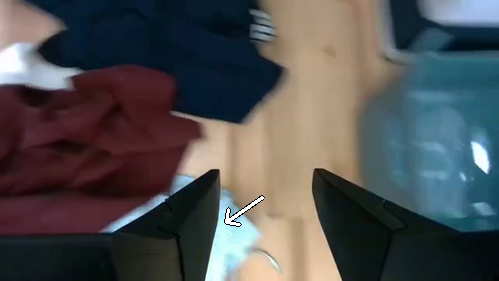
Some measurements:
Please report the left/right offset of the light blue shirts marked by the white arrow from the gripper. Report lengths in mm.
left: 33 mm
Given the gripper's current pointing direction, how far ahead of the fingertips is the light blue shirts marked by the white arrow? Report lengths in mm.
121 mm
